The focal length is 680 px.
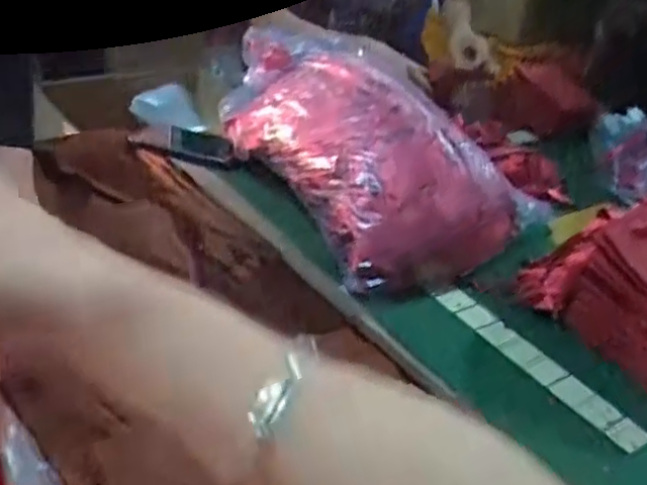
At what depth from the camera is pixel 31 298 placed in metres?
0.22

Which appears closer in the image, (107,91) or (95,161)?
(95,161)

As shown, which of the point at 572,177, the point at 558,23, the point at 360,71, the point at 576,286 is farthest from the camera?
the point at 558,23

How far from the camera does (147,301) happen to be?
22.1cm

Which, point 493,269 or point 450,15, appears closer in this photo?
point 493,269

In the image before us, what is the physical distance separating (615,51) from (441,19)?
0.37 m

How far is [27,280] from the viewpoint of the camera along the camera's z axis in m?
0.22

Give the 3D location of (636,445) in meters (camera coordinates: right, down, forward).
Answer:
(0.276, 0.179, 0.603)

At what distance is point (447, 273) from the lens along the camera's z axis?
73.9 centimetres

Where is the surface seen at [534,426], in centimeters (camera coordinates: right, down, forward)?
(20.0, 17.5, 64.8)

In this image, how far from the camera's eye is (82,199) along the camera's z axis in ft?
2.74

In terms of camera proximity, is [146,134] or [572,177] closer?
[572,177]

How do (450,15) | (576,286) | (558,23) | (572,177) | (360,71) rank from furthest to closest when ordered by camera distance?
(558,23), (450,15), (572,177), (360,71), (576,286)

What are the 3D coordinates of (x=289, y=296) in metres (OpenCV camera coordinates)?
(-0.037, 0.059, 0.746)

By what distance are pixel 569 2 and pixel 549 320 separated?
44.39 inches

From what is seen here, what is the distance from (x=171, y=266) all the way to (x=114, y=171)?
0.25 metres

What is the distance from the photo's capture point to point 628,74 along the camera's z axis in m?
1.39

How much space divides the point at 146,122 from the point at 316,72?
2.529ft

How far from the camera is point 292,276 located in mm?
770

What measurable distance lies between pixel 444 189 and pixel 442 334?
0.15 meters

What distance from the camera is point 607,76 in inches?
57.67

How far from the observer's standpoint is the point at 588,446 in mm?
613

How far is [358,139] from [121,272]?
552 millimetres
